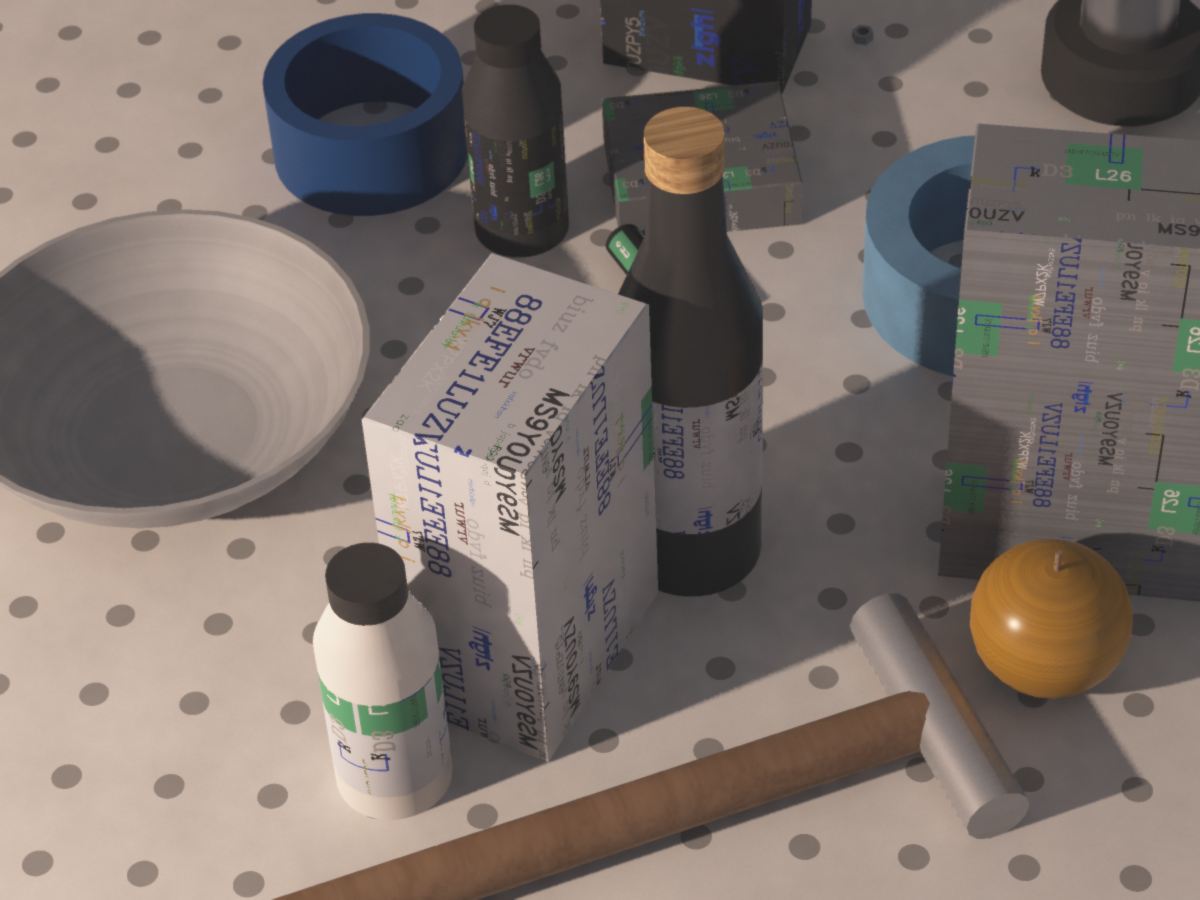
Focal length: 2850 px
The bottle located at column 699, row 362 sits 1.1 m from the camera.
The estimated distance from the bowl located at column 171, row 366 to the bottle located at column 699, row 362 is 0.3 m.
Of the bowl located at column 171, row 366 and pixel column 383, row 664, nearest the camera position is pixel column 383, row 664.
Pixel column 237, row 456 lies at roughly 1.3 m from the camera.
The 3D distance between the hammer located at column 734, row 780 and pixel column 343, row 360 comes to 0.3 m.
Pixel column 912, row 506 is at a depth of 1.2 m.
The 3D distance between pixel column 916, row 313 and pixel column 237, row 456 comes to 0.3 m.
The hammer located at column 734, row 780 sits 1.1 m from the camera.
